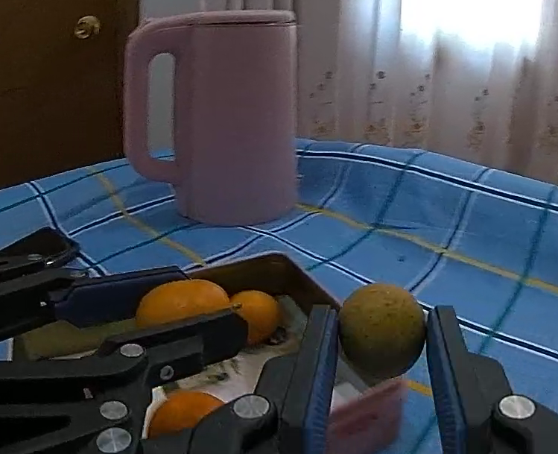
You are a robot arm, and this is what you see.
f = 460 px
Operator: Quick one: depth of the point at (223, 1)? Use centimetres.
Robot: Estimated at 92 cm.
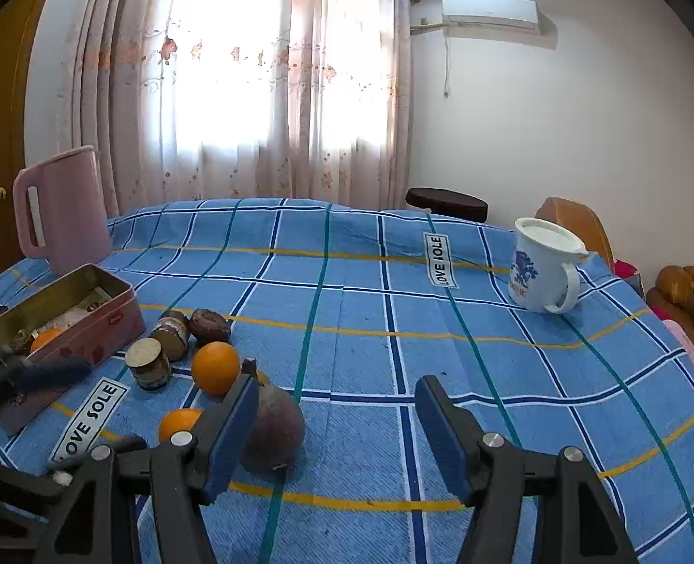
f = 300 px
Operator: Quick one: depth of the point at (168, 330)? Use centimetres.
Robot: Estimated at 20 cm.
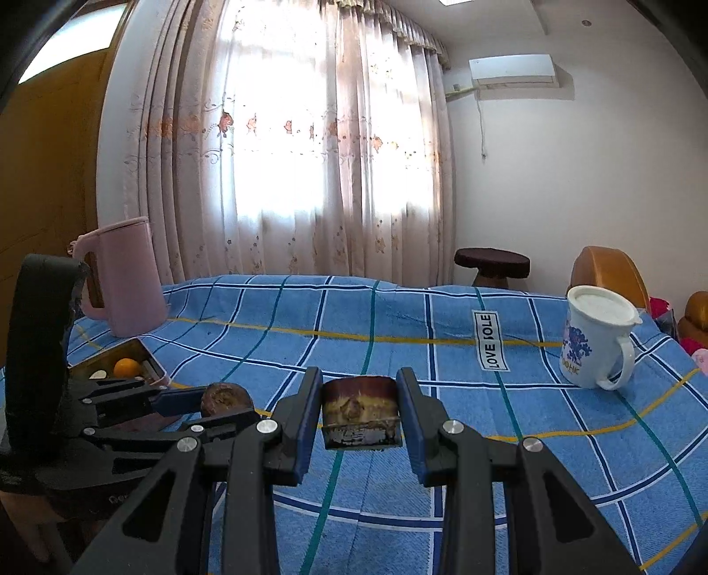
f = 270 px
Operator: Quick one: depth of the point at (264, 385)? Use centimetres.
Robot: Estimated at 28 cm.
